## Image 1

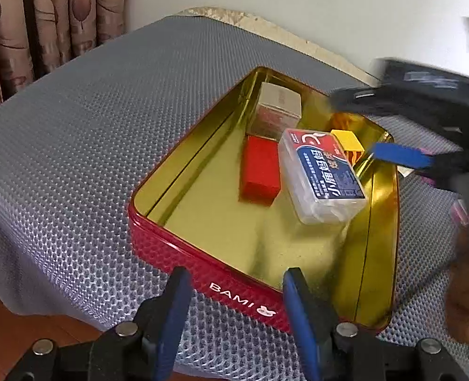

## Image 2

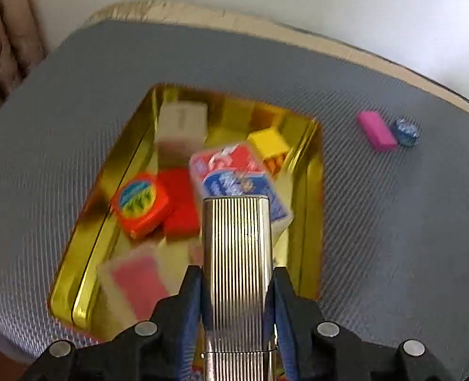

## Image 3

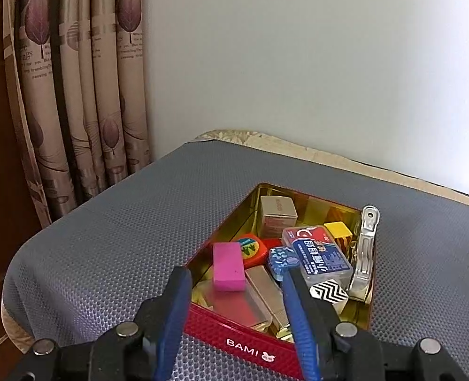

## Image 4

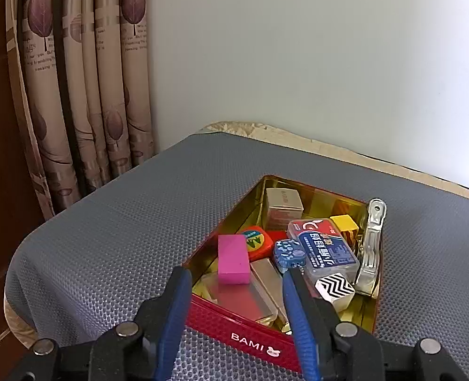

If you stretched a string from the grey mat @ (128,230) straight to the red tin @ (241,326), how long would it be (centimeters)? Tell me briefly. Around 22.4 centimetres.
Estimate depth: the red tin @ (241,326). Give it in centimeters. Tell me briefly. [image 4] Around 21.3 centimetres.
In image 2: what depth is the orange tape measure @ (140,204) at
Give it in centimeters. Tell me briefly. 22.5 centimetres or so.
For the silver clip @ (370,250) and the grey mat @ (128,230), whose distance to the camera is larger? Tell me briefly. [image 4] The grey mat, it's more distant.
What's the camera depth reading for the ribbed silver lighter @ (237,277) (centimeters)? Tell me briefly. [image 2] Somewhere near 11.1 centimetres.
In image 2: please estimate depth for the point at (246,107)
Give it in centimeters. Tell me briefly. 29.0 centimetres, roughly.
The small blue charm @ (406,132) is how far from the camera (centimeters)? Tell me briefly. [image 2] Depth: 33.8 centimetres.
